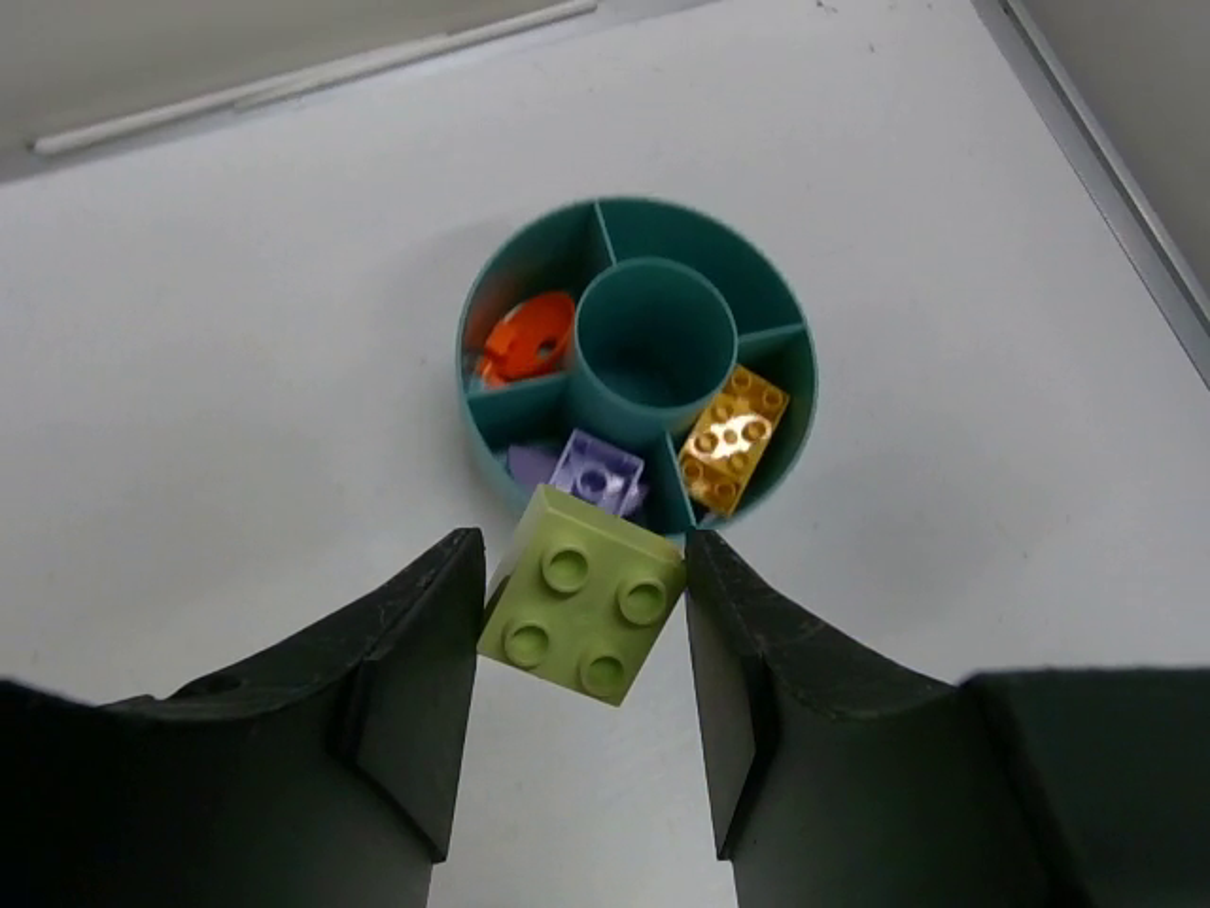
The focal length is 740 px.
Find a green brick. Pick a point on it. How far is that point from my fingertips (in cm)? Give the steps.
Where the fingertips would meet: at (581, 545), depth ≈ 14.9 cm
Green brick: at (587, 587), depth ≈ 13.7 cm
Forward = object depth - fingertip depth = 13.7 - 14.9 = -1.2 cm
Right of the fingertips ≈ 0.2 cm
Down from the fingertips ≈ 0.6 cm
Total distance = √(forward² + right² + down²) = √((-1.2)² + 0.2² + 0.6²) = 1.4 cm
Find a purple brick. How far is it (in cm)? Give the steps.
Pixel: (594, 471)
Edge pixels: (562, 456), (636, 489)
Span in the image = √((636 - 562)² + (489 - 456)²) = 81 px
Real span ≈ 3.3 cm
Depth = focal length × real span / span in the image = 740 × 3.3 / 81 = 30.1 cm
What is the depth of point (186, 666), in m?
0.33
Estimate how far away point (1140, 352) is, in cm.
45.8
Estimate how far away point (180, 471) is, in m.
0.35
